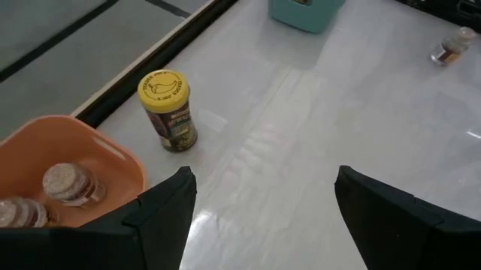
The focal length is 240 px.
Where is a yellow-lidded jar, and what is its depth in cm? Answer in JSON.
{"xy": [169, 110], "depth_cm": 24.4}
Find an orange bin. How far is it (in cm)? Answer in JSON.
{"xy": [105, 154], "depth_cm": 28.0}
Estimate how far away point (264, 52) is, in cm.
42.9
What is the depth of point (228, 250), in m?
0.28
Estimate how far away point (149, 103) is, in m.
0.23
